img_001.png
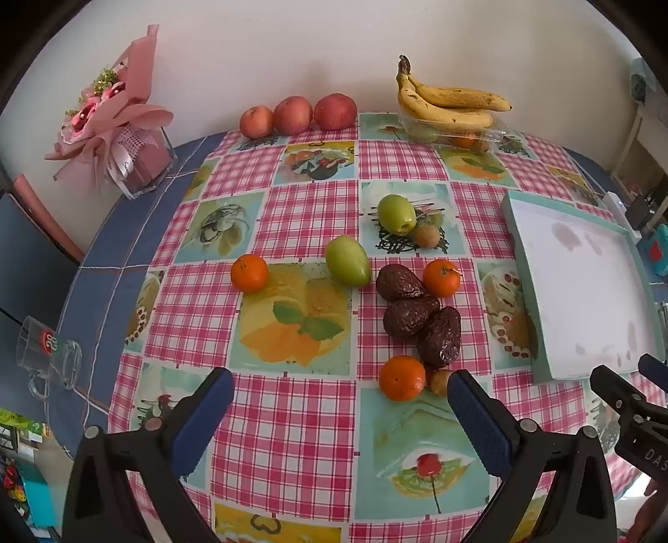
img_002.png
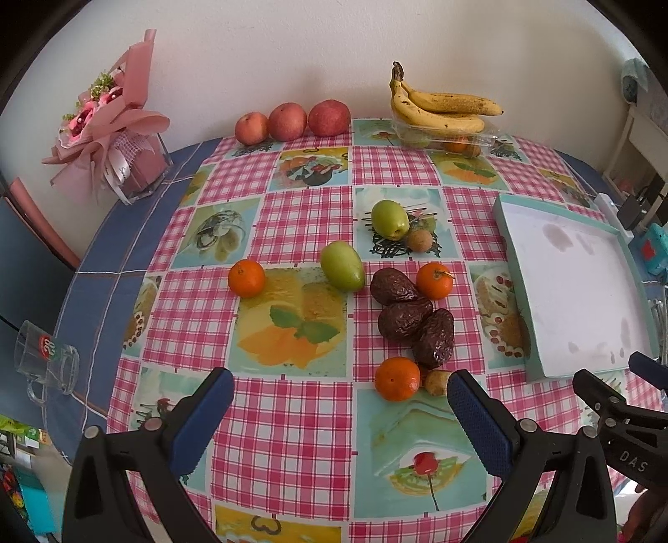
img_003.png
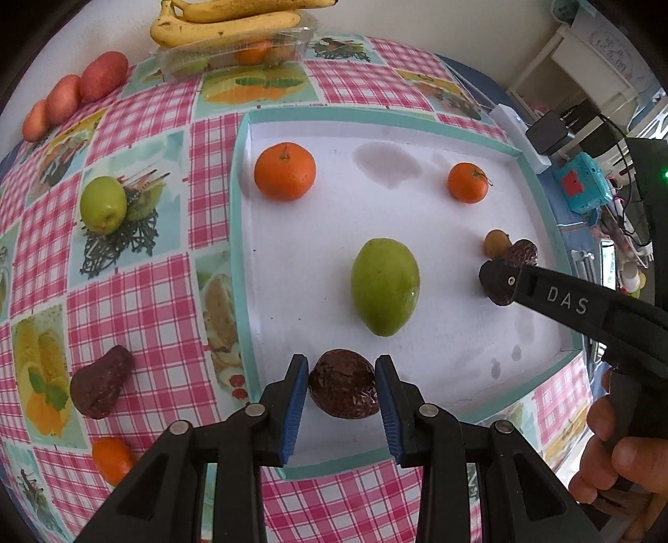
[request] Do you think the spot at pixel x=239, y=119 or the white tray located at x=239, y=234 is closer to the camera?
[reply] I'd say the white tray located at x=239, y=234.
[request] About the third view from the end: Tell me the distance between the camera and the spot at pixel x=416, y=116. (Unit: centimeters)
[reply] It's about 30.8 cm away.
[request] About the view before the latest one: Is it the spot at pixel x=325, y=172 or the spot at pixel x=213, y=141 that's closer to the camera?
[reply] That's the spot at pixel x=325, y=172.
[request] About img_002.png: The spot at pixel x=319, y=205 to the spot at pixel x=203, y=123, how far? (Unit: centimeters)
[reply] I get 43.0 cm.
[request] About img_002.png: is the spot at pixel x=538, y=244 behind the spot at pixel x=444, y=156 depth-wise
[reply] nope
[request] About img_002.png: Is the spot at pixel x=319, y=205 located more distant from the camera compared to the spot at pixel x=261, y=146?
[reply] nope
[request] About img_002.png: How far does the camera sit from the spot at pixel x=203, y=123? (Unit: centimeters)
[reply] 44.5 cm.
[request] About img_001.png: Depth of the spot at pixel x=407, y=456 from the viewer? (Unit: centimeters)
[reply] Roughly 16.9 cm from the viewpoint.
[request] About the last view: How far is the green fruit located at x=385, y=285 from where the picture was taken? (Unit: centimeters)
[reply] Around 12.8 cm.
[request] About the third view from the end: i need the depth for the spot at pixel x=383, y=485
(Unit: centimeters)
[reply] It's roughly 15.9 cm from the lens.
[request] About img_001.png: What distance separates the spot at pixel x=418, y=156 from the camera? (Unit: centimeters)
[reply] That's 33.6 cm.
